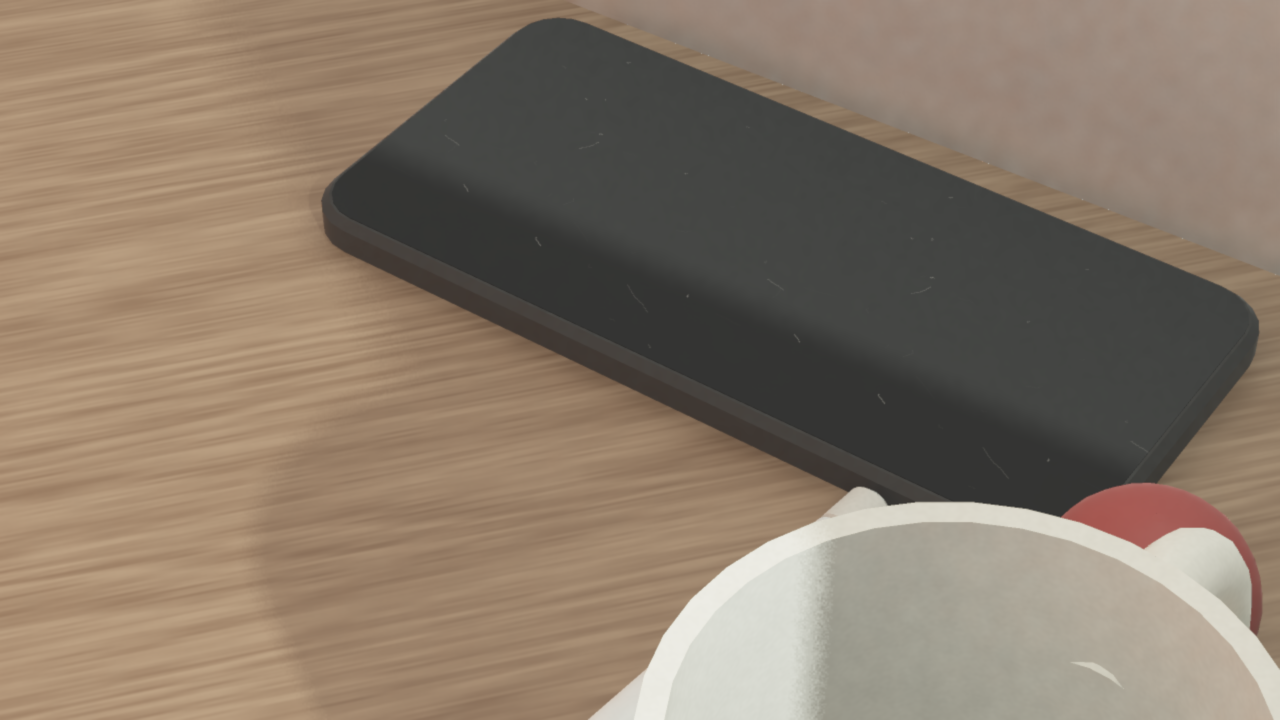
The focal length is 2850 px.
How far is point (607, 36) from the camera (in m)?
0.543
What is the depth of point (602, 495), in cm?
46.3
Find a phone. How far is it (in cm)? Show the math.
Location: (791, 278)
Edges: (400, 125), (1182, 450)
Size in the image = √((1182 − 400)² + (450 − 125)²) = 847 px
Real size ≈ 15.5 cm
Distance from the camera = focal length × real size / size in the image = 2850 × 15.5 / 847 = 52.2 cm
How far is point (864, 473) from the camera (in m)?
0.457
